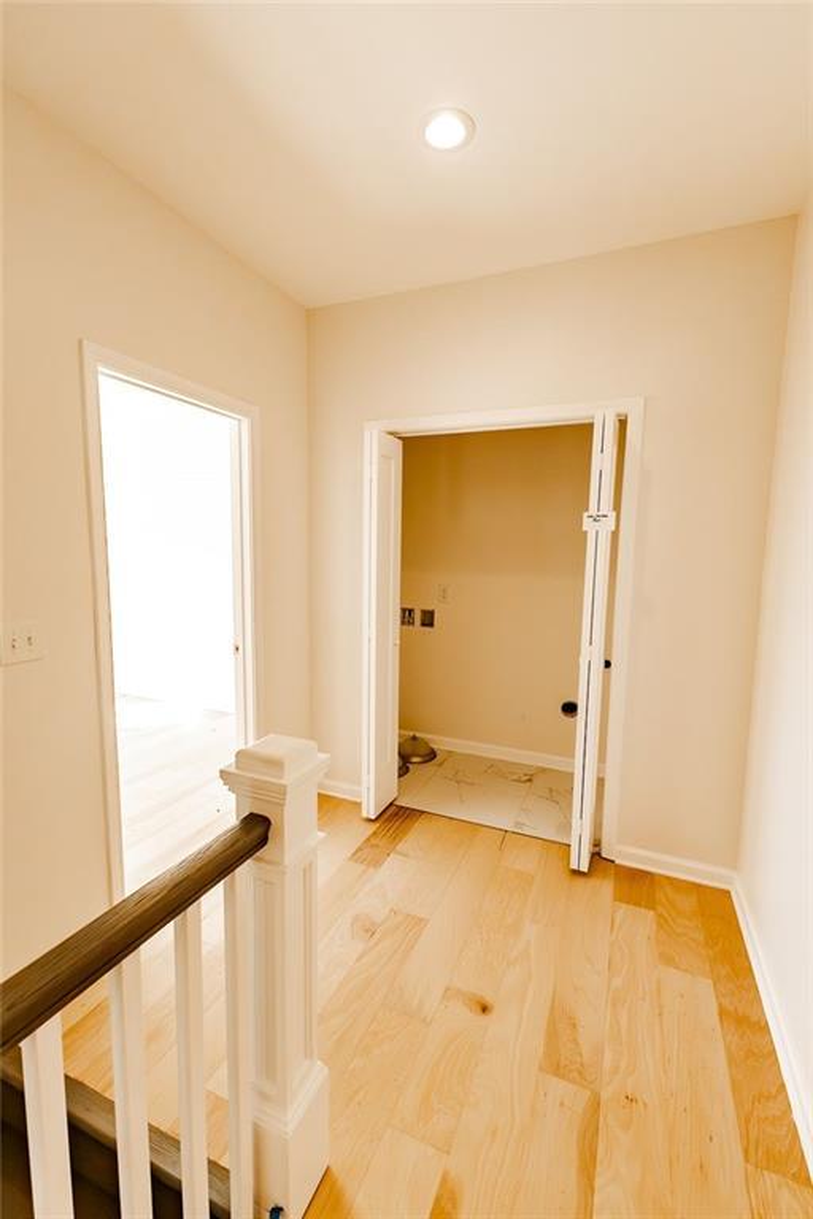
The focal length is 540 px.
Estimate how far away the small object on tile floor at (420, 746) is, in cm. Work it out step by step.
Opposite edges: (398, 750), (436, 750)
Physical size ≈ 27.2 cm
Size in the image = 436 - 398 = 38 px
Distance from the camera = focal length * physical size / size in the image = 540 * 27.2 / 38 = 386.5 cm
